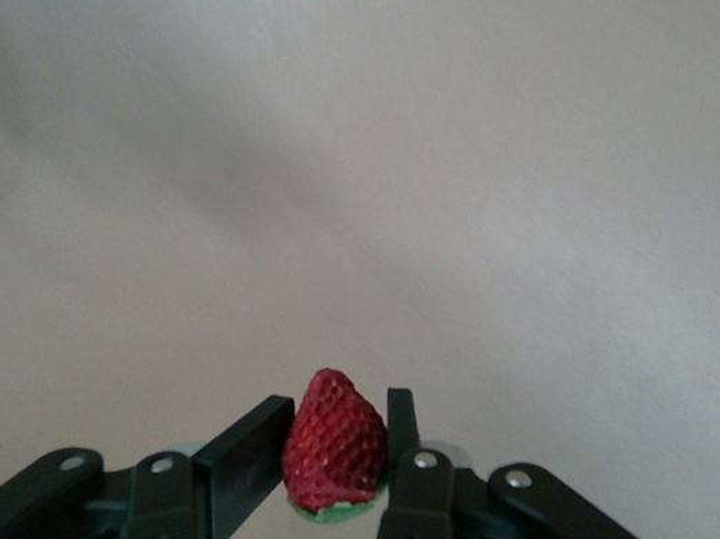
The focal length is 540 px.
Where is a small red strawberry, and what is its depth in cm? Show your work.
Pixel: (335, 451)
Edge pixels: (328, 520), (343, 374)
Apparent size = √((343 − 328)² + (520 − 374)²) = 147 px
Real size ≈ 3.6 cm
Distance = focal length × real size ÷ apparent size = 540 × 3.6 ÷ 147 = 13.2 cm
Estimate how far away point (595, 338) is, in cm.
31.7
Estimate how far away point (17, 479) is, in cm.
10.2
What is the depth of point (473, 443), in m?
0.330
